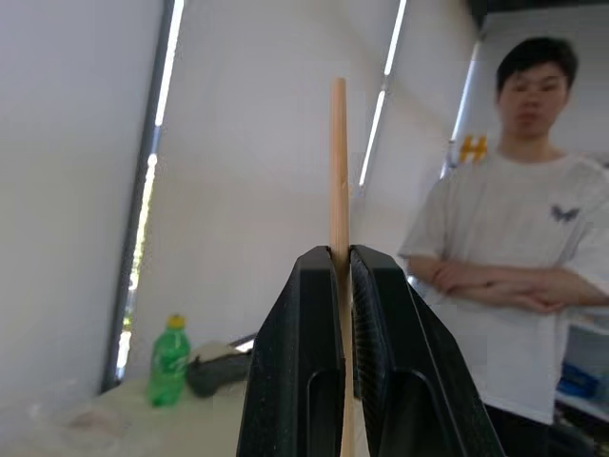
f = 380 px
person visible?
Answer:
Yes
